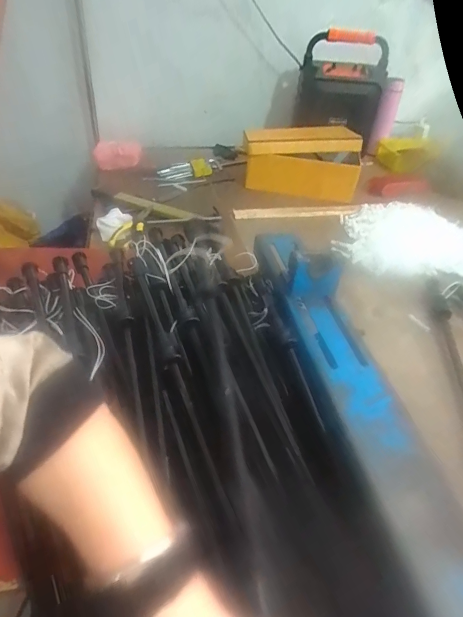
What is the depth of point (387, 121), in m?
1.166
